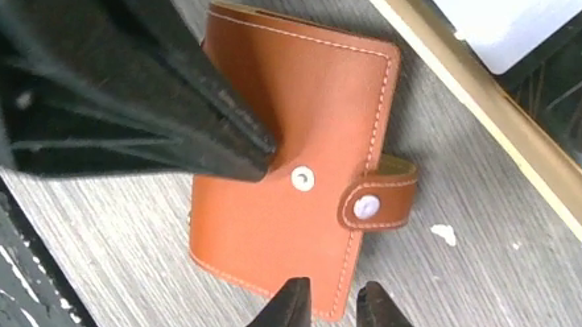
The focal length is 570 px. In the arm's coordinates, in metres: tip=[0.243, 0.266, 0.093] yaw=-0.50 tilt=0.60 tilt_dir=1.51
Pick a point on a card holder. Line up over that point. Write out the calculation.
Card holder: at (276, 228)
Going straight down, the gripper lands at: (377, 224)
Offset right in the image: about -0.039 m
Offset up in the image: about -0.006 m
Image right, in the arm's axes = (cos(yaw), sin(yaw)) = (cos(-0.50), sin(-0.50)) = (0.878, -0.479)
Image up, in the arm's axes = (-sin(yaw), cos(yaw)) = (0.479, 0.878)
Move = offset right * image right + offset up * image up = -0.039 * (0.878, -0.479) + (-0.006) * (0.479, 0.878) = (-0.037, 0.013) m
Goal = tip + move = (0.243, 0.266) + (-0.037, 0.013) = (0.206, 0.279) m
Distance to move = sqrt((-0.037)^2 + 0.013^2) = 0.039 m
Lined up already (within 0.02 m)? 0.039 >= 0.02, so no
